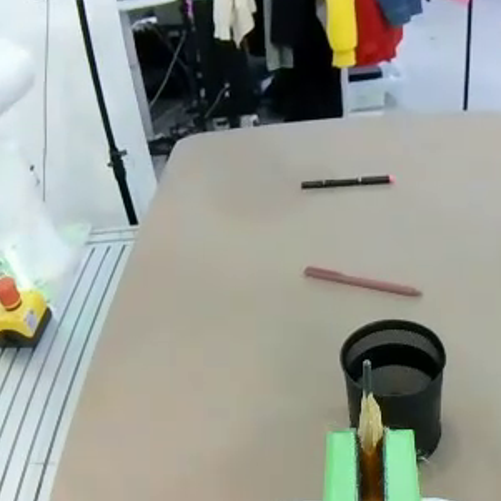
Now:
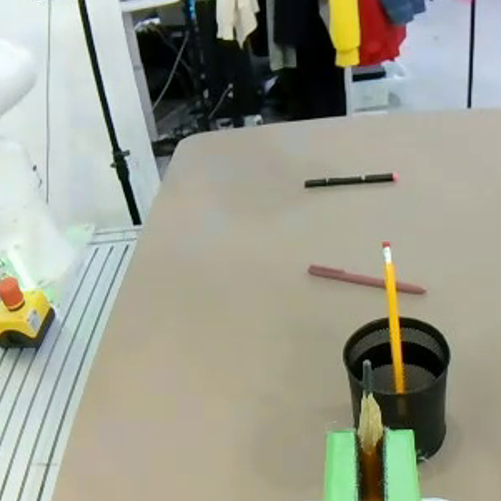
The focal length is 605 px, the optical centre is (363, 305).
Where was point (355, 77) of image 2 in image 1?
[351, 77]
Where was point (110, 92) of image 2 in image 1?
[107, 91]
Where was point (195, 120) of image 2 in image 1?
[191, 119]
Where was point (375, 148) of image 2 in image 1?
[371, 150]
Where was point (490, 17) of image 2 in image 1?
[486, 18]
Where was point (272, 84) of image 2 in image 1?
[268, 83]
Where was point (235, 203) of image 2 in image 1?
[232, 204]
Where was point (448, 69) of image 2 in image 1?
[445, 70]
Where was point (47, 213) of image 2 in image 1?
[44, 213]
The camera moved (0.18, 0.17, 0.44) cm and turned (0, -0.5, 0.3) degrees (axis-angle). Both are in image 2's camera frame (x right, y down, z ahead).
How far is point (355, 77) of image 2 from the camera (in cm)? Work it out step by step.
Same point in image 1: (351, 77)
Lens distortion: too large to triangulate
Estimated depth ≈ 301.8 cm
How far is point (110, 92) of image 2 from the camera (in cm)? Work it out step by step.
Same point in image 1: (107, 91)
Lens distortion: too large to triangulate
Estimated depth ≈ 184.2 cm
